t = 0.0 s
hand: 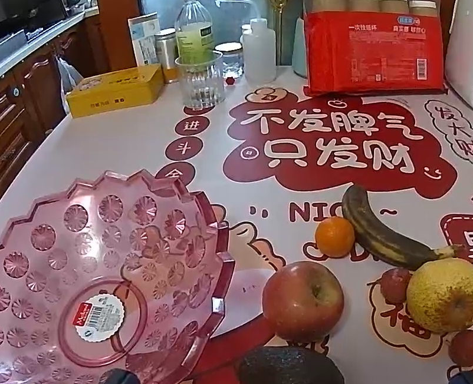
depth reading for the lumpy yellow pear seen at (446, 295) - 0.237 m
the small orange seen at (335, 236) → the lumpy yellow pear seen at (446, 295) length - 0.122 m
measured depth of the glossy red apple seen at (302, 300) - 0.256 m
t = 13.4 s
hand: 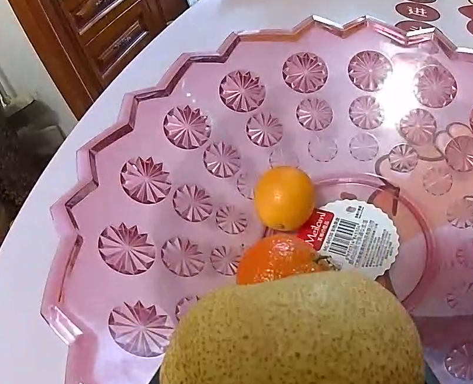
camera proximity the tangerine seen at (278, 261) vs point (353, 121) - the tangerine seen at (278, 261)
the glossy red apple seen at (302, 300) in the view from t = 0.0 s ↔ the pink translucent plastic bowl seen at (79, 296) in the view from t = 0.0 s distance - 0.231 m
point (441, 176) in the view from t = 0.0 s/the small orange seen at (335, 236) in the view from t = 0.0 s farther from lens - point (441, 176) in the view from t = 0.0 s
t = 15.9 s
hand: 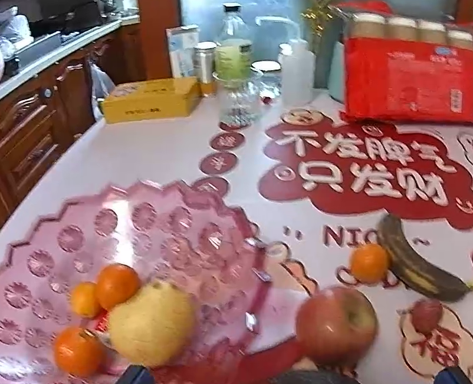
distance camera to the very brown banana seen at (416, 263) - 0.312 m
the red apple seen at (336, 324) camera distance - 0.242 m
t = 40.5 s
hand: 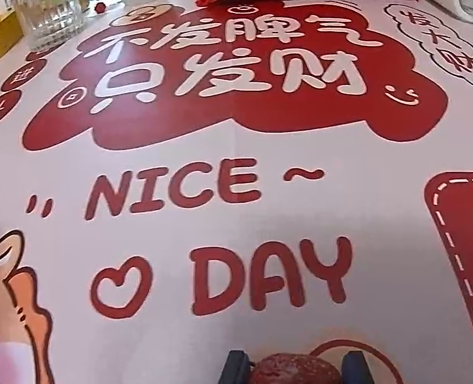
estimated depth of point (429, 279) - 0.138 m
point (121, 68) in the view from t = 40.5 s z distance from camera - 0.297 m
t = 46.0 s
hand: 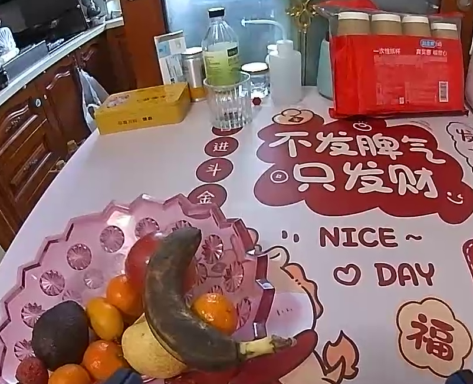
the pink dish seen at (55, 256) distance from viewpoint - 0.367 m
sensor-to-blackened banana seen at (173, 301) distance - 0.254 m
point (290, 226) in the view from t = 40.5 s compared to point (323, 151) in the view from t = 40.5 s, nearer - point (290, 226) in the view from t = 40.5 s
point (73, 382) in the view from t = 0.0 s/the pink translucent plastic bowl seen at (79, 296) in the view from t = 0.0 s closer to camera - point (73, 382) in the view from t = 0.0 s
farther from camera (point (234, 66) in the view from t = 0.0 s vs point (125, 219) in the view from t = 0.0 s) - point (234, 66) in the view from t = 0.0 s
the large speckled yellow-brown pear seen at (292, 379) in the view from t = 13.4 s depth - 0.062 m
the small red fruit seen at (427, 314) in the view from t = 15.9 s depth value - 0.269 m
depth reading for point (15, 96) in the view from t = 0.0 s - 1.419 m
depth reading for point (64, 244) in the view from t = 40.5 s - 0.169 m
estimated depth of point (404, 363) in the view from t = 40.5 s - 0.114 m
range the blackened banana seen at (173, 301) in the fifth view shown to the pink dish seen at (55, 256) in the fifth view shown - 0.194 m
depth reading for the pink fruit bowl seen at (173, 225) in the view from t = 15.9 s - 0.366 m
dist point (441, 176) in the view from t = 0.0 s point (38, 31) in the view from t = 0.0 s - 2.116 m
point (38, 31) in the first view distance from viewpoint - 1.704 m
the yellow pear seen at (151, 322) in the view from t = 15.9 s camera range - 0.247 m
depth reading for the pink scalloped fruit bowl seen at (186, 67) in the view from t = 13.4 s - 0.221 m
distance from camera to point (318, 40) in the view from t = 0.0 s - 0.577 m
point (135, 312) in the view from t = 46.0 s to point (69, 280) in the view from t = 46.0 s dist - 0.099 m
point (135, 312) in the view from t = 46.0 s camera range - 0.324 m
